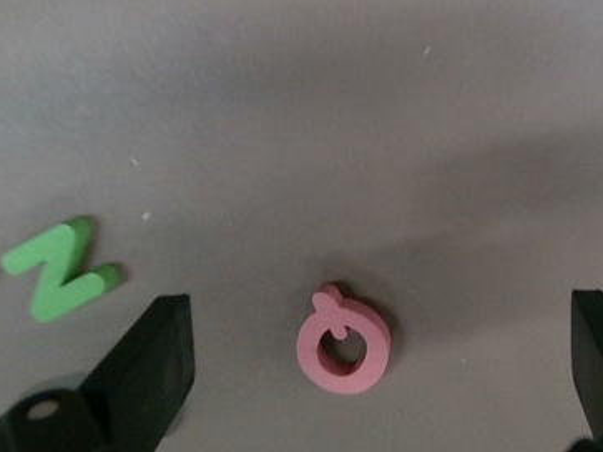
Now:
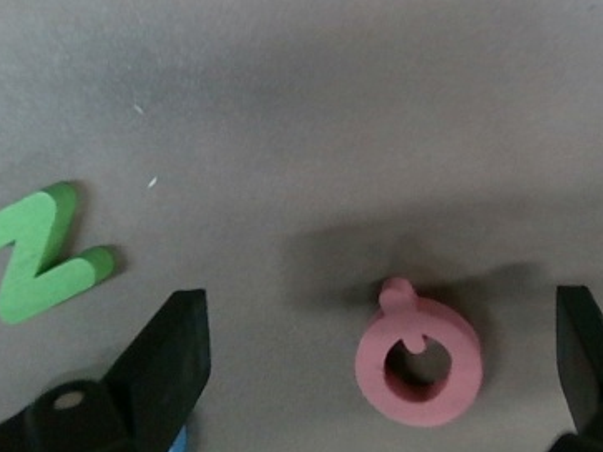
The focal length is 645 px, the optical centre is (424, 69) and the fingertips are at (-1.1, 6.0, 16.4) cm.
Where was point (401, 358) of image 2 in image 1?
[330, 342]
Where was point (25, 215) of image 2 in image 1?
[52, 241]
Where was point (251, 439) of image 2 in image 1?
[222, 407]
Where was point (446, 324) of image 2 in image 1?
[361, 317]
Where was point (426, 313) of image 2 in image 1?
[346, 309]
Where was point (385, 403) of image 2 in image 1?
[319, 377]
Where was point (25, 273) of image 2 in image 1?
[52, 284]
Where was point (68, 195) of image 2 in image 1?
[84, 226]
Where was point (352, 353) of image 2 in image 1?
[295, 339]
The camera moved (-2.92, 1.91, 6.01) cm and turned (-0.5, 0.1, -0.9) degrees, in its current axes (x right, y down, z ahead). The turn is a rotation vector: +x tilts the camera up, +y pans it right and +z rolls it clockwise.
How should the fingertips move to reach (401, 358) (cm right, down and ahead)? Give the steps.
Same point in image 1: (330, 342)
Lens distortion: small
Corrected for the turn = (330, 342) rotated by (0.5, -0.1, 0.9) degrees = (325, 334)
Parallax in x = 325 - 401 = -76 px
Pixels from centre = 325 - 424 = -99 px
Depth = (focal length · move right - pixels from centre · move ahead) / parallax = (645 · (-2.92) - (-99) · 6.01) / (-76) = (-1883.4 - (-594.99)) / (-76) = -1288.41 / (-76) = 17.0 cm
Right of the camera = (x - centre x) · depth / focal length = (401 - 424) · 17.0 / 645 = -0.6 cm
Down from the camera = (y - centre y) · depth / focal length = (358 - 69) · 17.0 / 645 = 7.6 cm
Offset = (right, down, depth) - fingertips = (-0.6, 7.6, 17.0) - (-1.1, 6.0, 16.4) = (0.5, 1.6, 0.6) cm
Would closing now pinch that exact spot? maybe
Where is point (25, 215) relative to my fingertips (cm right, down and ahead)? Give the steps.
Same point in image 1: (52, 241)
Lens distortion: small, but the parallax is too slight for a reliable depth
Estimated depth ≈ 17.1 cm
Right of the camera = (x - centre x) · depth / focal length = (25 - 424) · 17.1 / 645 = -10.6 cm
Down from the camera = (y - centre y) · depth / focal length = (215 - 69) · 17.1 / 645 = 3.9 cm
Offset = (right, down, depth) - fingertips = (-10.6, 3.9, 17.1) - (-1.1, 6.0, 16.4) = (-9.5, -2.1, 0.7) cm
Would closing now pinch that exact spot? no
